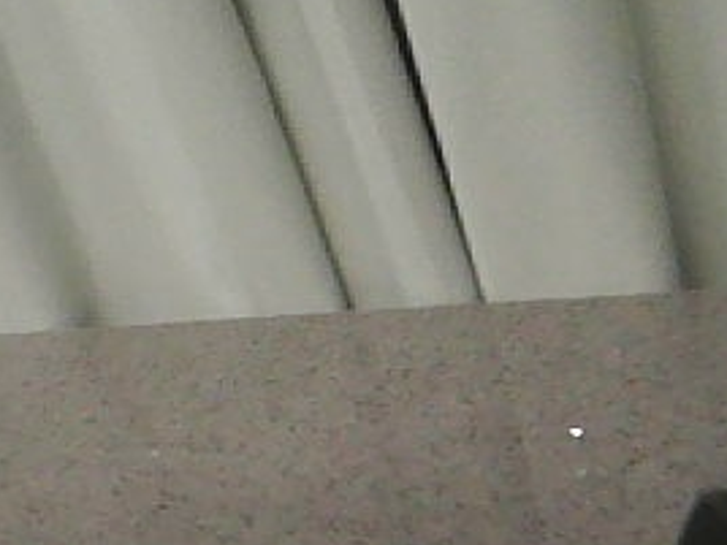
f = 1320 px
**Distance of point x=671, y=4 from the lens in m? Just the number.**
0.585

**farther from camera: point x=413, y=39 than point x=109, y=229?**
nope

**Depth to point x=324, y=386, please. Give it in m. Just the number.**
0.626

